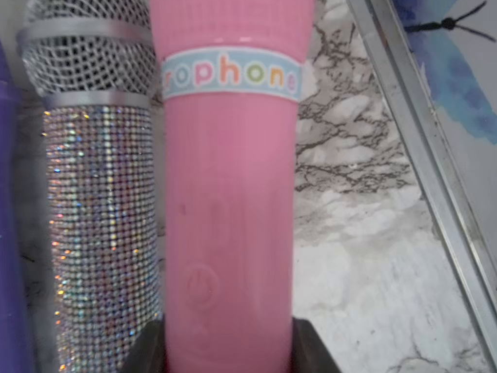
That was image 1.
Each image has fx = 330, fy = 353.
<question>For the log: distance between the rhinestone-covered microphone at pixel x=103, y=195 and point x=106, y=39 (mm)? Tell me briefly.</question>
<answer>roughly 48 millimeters</answer>
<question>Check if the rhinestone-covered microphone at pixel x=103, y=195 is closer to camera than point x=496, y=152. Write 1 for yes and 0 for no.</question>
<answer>1</answer>
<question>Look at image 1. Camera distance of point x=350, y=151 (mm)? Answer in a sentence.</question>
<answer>The depth is 173 millimeters.</answer>
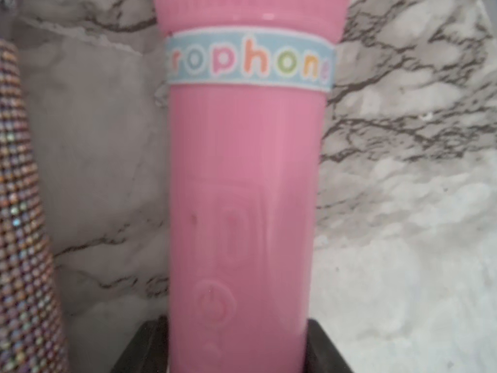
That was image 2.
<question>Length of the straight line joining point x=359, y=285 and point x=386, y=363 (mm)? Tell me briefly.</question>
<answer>Close to 27 millimeters.</answer>
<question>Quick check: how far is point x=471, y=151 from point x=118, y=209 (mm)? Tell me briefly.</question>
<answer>Straight line: 113 millimeters.</answer>
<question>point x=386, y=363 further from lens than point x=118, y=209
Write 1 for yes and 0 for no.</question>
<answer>1</answer>
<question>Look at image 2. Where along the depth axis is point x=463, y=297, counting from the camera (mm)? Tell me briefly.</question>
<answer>Depth: 121 millimeters.</answer>
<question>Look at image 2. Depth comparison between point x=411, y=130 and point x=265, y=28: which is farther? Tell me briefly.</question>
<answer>Looks like point x=411, y=130.</answer>
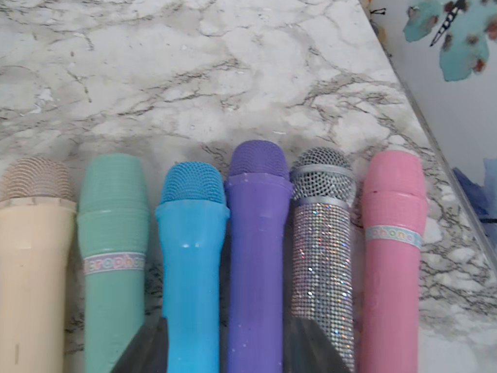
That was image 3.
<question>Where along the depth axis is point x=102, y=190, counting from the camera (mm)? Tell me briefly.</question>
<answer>Approximately 195 millimeters.</answer>
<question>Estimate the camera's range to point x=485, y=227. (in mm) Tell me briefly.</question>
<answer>Looks like 370 millimeters.</answer>
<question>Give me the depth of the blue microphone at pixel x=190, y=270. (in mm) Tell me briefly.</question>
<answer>Close to 199 millimeters.</answer>
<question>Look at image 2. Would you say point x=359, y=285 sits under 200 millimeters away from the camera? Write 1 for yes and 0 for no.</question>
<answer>1</answer>
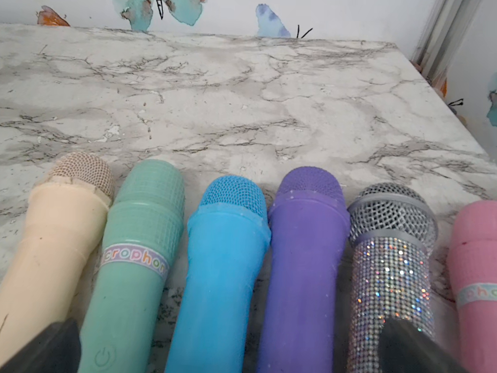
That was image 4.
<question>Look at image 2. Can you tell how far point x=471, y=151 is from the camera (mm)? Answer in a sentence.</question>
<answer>I'd say 113 millimeters.</answer>
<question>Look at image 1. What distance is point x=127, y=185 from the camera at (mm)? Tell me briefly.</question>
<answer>Roughly 112 millimeters.</answer>
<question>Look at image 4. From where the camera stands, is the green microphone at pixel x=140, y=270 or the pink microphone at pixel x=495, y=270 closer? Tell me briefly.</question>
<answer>The green microphone.</answer>
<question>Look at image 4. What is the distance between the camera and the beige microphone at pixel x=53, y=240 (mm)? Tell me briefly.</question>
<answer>166 millimeters or so.</answer>
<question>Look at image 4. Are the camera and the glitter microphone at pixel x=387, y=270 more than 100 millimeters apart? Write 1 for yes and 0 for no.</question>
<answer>1</answer>
